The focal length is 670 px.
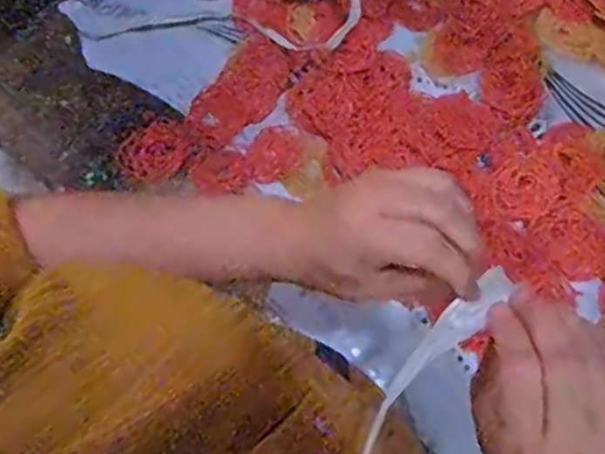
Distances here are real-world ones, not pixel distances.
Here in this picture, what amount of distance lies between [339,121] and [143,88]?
210 millimetres

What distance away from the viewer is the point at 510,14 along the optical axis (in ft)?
2.240

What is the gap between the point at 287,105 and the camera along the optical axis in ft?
2.209

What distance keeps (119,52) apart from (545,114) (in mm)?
454

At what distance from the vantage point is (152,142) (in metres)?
0.687

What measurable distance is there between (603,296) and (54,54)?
599mm

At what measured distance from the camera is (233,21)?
712 millimetres

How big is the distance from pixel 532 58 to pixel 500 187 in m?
0.153

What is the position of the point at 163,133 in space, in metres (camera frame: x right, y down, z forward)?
(-0.140, -0.099, 0.689)

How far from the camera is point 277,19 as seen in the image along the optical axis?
0.702 m

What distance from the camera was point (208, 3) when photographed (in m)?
0.724

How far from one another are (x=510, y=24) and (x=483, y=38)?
0.034 metres

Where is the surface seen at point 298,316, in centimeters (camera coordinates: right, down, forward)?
(-0.2, 7.9, 63.2)

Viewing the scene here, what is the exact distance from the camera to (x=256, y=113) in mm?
679

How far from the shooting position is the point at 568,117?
65.5 cm

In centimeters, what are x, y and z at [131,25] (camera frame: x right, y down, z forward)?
(-18.5, -22.3, 72.6)

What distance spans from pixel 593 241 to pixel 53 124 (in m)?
0.549

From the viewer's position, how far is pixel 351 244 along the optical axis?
0.344m
